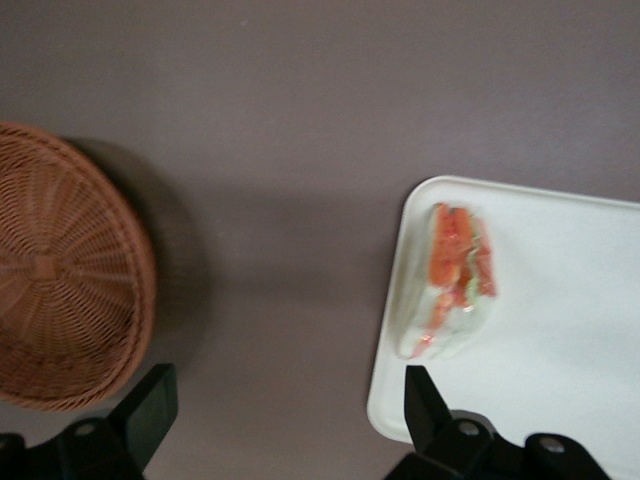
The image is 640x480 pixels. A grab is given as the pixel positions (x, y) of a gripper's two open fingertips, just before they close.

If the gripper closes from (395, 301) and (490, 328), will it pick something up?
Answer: Yes

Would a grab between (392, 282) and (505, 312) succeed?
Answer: Yes

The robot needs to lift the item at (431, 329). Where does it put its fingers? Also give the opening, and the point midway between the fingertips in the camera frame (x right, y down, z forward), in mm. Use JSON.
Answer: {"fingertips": [[398, 292], [488, 327]], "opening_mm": 71, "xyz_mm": [90, 48, 289]}

